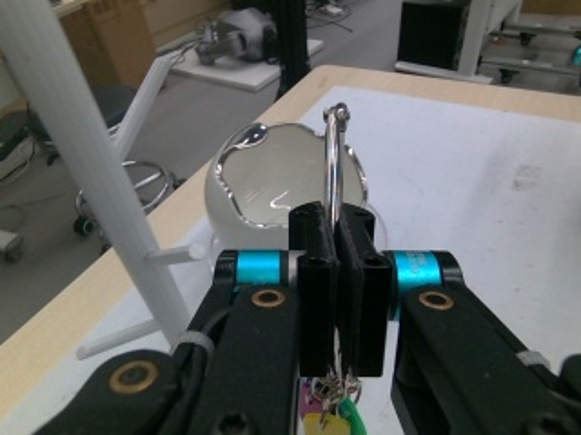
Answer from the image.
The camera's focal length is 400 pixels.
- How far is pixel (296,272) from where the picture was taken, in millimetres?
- 83 mm
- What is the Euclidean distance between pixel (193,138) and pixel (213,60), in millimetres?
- 797 mm
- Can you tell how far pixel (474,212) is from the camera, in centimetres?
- 39.7 cm
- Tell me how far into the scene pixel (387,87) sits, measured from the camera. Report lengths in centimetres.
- 65.2 cm
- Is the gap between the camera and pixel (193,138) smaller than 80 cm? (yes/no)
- no
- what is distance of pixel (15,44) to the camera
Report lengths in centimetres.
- 12.4 cm
